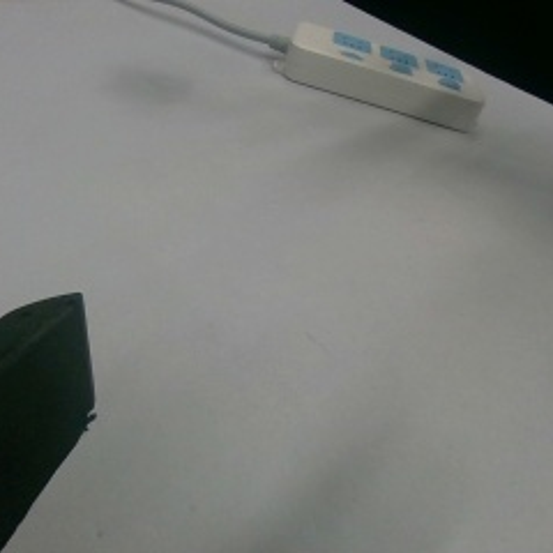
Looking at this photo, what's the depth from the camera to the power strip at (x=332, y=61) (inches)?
15.5 in.
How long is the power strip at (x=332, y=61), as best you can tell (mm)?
Maybe 164 mm.
